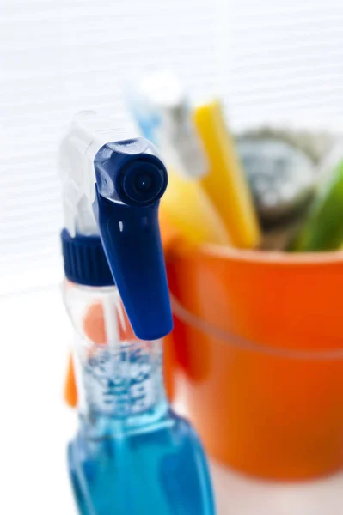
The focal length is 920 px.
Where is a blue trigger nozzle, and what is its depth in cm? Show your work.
Pixel: (134, 231)
Endpoints: (120, 142), (150, 339)
Size in the image = sqrt((150 - 120)**2 + (339 - 142)**2) = 199 px
Real size ~ 8.3 cm
Depth = focal length * real size / size in the image = 920 * 8.3 / 199 = 38.4 cm
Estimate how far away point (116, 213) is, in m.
0.38
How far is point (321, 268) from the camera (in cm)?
45.4
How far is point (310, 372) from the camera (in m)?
0.49
